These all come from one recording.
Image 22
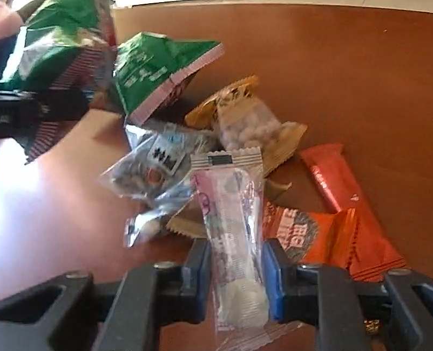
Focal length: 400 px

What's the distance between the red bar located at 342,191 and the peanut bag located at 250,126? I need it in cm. 8.3 centimetres
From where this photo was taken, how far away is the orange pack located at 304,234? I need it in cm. 21.8 centimetres
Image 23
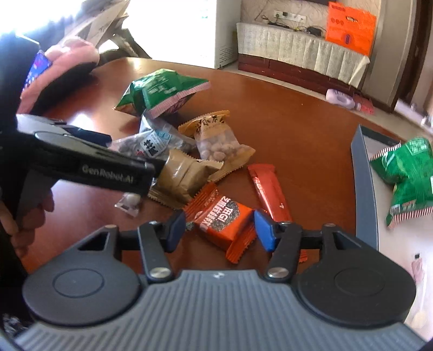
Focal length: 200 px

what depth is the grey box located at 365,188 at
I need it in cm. 17.8 centimetres
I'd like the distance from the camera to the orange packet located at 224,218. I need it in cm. 14.0 centimetres
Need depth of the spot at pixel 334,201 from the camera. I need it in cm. 19.9 centimetres
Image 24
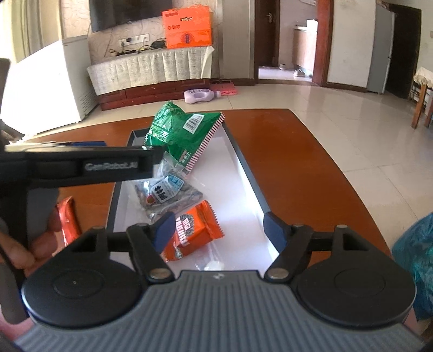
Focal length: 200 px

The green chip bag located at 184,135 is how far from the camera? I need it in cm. 27.0 centimetres
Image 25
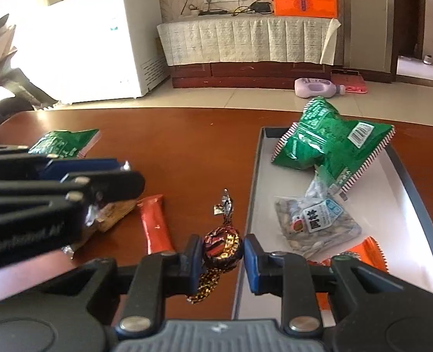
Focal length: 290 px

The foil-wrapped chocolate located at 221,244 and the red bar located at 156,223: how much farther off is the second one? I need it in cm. 16.8 centimetres
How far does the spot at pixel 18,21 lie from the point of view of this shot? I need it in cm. 171.8 centimetres
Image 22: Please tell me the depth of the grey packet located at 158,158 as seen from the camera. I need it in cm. 29.5 centimetres
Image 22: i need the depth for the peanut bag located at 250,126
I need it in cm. 28.7 centimetres
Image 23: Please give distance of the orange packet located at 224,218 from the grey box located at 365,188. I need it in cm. 16.2 centimetres
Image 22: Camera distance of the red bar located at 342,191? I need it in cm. 24.5 centimetres
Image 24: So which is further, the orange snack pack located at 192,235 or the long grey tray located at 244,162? The long grey tray
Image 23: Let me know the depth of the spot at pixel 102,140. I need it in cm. 21.5 centimetres
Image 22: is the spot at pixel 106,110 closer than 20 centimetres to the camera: No
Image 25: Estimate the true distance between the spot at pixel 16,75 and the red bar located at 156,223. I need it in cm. 143.4 centimetres
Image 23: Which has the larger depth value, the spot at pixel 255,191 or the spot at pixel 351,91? The spot at pixel 351,91
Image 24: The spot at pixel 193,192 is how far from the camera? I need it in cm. 25.2 centimetres
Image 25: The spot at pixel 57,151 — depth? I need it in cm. 35.4 centimetres
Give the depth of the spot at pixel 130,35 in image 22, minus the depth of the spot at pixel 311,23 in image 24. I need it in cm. -171.6 centimetres
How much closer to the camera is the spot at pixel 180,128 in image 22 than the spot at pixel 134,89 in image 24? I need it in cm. 144.2 centimetres
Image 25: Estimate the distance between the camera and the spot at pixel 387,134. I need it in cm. 27.7 centimetres
